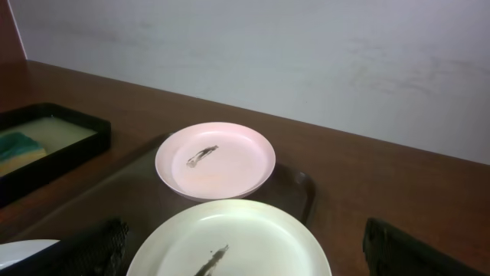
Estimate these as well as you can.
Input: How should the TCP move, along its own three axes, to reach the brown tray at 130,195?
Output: 15.7 cm left, 14.5 cm down and 20.5 cm forward
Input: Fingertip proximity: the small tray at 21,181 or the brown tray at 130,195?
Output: brown tray
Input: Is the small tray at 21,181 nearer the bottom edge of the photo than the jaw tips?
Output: no
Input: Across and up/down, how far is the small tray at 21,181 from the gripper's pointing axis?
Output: 28.7 cm left and 11.3 cm down
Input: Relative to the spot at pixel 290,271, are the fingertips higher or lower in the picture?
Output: higher
